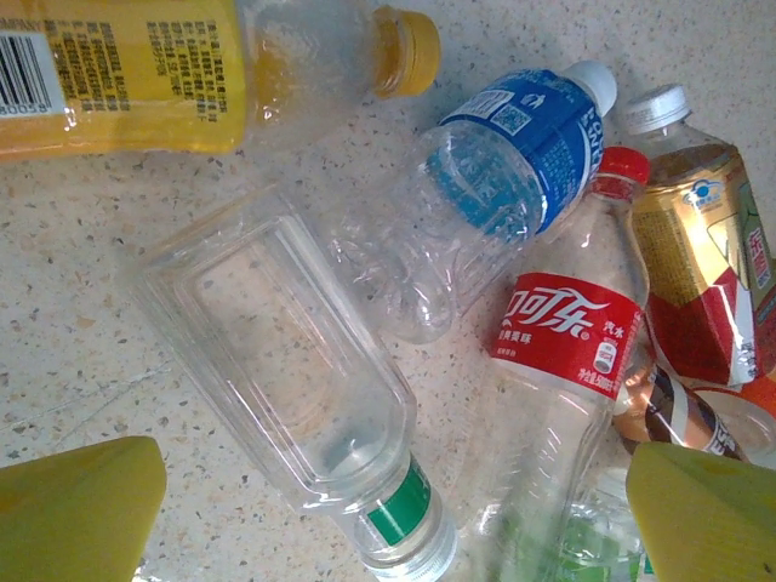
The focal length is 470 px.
For a vector drawn from the blue-labelled bottle at x=486, y=181 to the yellow-labelled bottle at x=103, y=75 in image coordinates, does its horizontal component point right or left?
Left
Would the yellow-labelled bottle at x=103, y=75 survive a crop that discards everything to the left of the gripper?
No
If the camera faces along -z, as in OpenGL, which would have the larger z coordinate, the blue-labelled bottle at x=486, y=181 or the yellow-labelled bottle at x=103, y=75?
The yellow-labelled bottle
In top-left-origin pixel coordinates, is the y of the yellow-labelled bottle at x=103, y=75 minus the y of the blue-labelled bottle at x=486, y=181 negative or positive?
Negative
